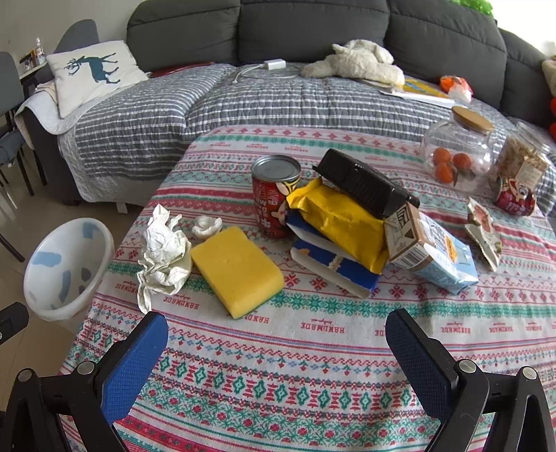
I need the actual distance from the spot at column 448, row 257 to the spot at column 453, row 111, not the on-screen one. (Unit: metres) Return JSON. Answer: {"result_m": 0.270}
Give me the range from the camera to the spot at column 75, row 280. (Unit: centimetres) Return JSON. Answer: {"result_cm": 35.1}
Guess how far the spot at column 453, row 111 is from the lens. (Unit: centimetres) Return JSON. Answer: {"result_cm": 28.4}
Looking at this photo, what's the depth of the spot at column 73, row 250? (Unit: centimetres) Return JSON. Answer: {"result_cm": 33.3}
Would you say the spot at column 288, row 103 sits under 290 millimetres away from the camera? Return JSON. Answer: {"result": false}
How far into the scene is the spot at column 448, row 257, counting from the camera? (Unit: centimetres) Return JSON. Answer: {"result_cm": 18.7}
